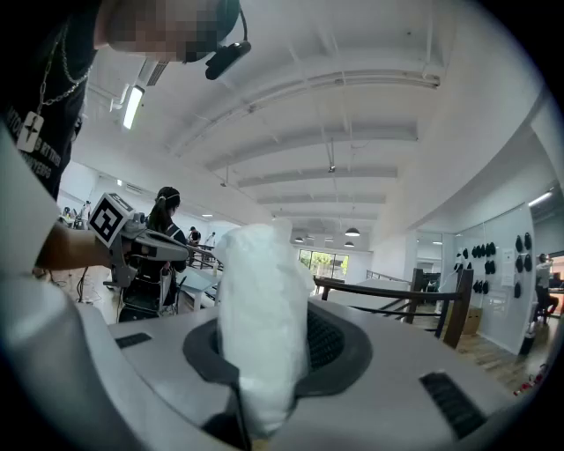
Estimate depth: point x=312, y=135. Answer in a sentence.
=> The camera is 239 centimetres from point x=312, y=135.
Need to know if point x=200, y=166 is further from the camera than point x=337, y=262. Reply YES or NO.
=> NO
What depth does the camera see point x=364, y=185 at? Tell me briefly.
=> Roughly 376 centimetres from the viewpoint.
Report the depth value at point x=400, y=196. Answer in a sentence.
=> It's roughly 281 centimetres from the lens.
Say the depth of point x=360, y=199. Tell me briefly.
=> Depth: 442 centimetres.
At what distance from the camera does point x=230, y=162 appear? Answer in a sentence.
=> The depth is 345 centimetres.
